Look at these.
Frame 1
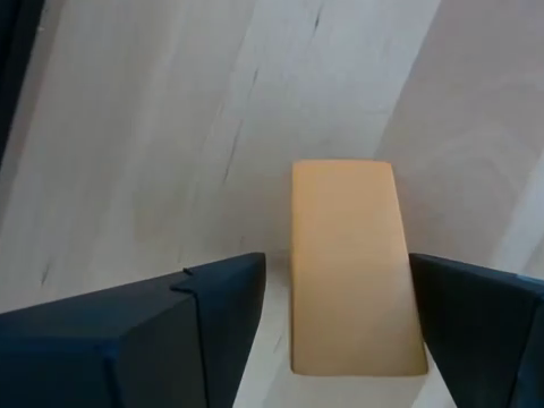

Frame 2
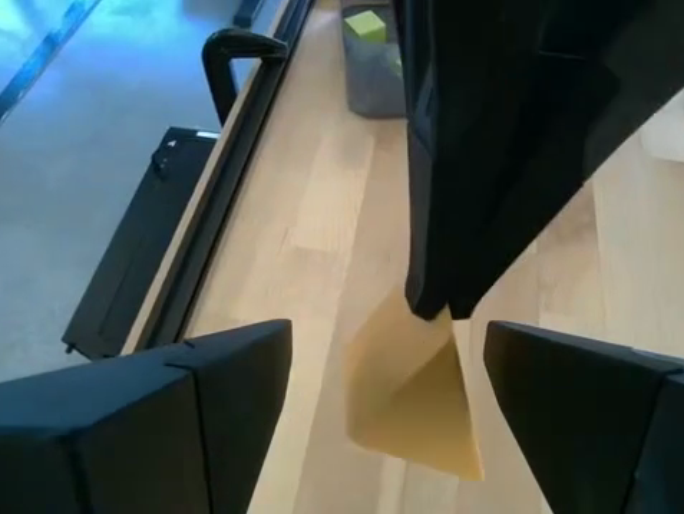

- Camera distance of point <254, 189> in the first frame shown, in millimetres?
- 111 mm
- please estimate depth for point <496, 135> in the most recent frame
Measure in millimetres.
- 81 mm
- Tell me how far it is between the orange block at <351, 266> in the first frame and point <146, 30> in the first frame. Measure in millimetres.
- 86 mm
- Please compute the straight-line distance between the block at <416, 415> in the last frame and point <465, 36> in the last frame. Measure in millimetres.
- 89 mm
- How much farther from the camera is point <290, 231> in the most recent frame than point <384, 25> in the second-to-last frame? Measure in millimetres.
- 266 mm
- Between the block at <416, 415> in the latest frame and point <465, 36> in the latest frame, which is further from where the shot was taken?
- the block at <416, 415> in the latest frame
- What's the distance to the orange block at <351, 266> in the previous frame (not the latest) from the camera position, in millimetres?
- 90 mm
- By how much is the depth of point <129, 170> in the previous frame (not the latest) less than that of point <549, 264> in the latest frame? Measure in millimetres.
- 240 mm
